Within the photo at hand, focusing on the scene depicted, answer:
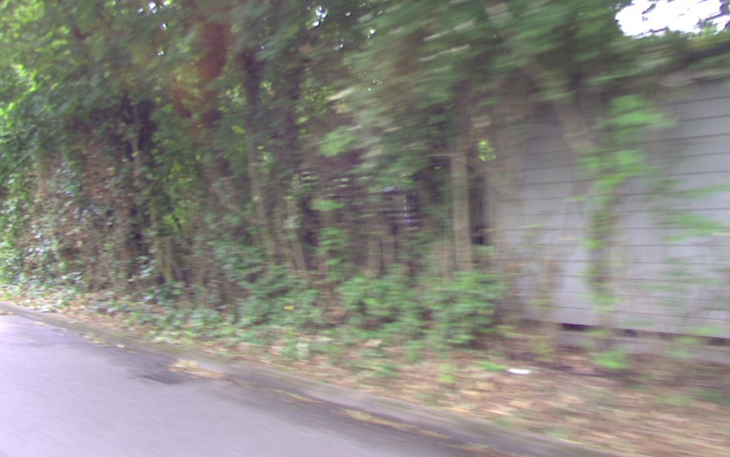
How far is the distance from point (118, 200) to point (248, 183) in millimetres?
2640

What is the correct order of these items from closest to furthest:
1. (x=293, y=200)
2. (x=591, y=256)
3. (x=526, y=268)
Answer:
(x=526, y=268)
(x=591, y=256)
(x=293, y=200)

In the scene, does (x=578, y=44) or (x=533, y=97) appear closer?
(x=578, y=44)

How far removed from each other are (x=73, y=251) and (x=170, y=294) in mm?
2893

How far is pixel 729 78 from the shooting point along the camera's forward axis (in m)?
4.42

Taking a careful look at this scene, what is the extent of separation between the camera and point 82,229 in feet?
33.1

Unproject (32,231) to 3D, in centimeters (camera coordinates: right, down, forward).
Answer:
(-585, 5, 1180)

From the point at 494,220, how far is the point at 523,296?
0.71m

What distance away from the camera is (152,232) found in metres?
10.2

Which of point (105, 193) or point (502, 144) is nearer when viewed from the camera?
point (502, 144)

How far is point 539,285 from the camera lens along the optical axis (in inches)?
191

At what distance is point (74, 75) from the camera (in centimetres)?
900

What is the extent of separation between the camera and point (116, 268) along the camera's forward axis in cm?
977

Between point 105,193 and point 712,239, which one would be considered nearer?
point 712,239

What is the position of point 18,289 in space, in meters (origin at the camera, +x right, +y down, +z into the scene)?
(-6.17, 1.05, 12.01)

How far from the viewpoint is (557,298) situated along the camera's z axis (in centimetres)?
542

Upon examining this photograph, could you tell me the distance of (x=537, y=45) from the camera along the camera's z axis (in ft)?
13.2

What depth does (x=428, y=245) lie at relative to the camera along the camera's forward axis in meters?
5.27

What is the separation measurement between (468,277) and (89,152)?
7.12 metres

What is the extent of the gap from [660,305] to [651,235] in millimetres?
524

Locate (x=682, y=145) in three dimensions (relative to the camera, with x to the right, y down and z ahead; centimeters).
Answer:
(239, -61, 466)

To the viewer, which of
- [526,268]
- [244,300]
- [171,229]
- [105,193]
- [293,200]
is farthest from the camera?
[171,229]

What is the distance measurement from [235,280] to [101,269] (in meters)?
3.35
